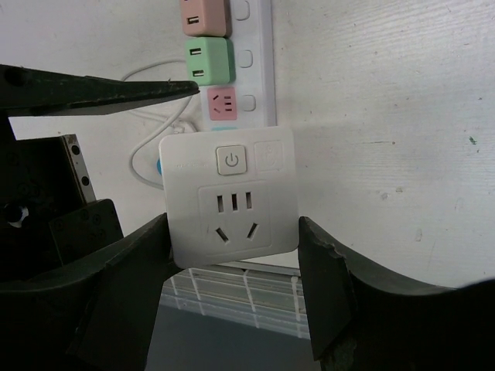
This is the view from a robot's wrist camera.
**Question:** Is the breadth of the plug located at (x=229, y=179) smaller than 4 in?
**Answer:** Yes

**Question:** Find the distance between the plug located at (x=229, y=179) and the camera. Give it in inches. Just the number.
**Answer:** 5.1

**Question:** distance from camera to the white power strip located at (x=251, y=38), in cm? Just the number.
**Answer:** 28.3

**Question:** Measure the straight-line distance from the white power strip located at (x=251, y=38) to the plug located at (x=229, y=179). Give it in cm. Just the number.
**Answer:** 20.7

